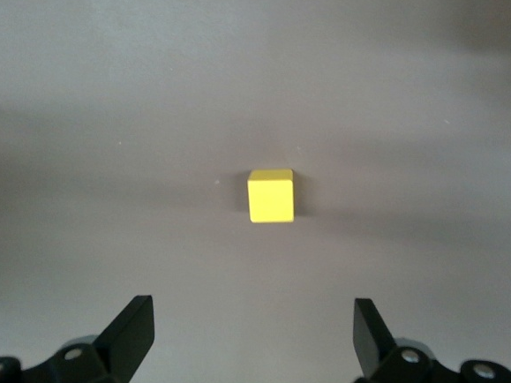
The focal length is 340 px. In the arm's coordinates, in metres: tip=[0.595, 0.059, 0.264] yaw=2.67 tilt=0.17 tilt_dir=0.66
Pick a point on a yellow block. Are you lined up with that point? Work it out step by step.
Yellow block: pixel (270, 185)
Spot straight below the gripper: (282, 181)
Gap right in the image ~ -0.013 m
Gap up in the image ~ -0.005 m
Image right, in the arm's axes = (cos(yaw), sin(yaw)) = (cos(2.67), sin(2.67)) = (-0.891, 0.454)
Image up, in the arm's axes = (-sin(yaw), cos(yaw)) = (-0.454, -0.891)
Move = gap right * image right + gap up * image up = -0.013 * (-0.891, 0.454) + (-0.005) * (-0.454, -0.891) = (0.014, -0.001) m
Target = tip + move = (0.595, 0.059) + (0.014, -0.001) = (0.609, 0.058) m
Distance to move = sqrt(0.014**2 + (-0.001)**2) = 0.014 m
Lined up (within 0.02 m)? 0.014 < 0.02, so yes
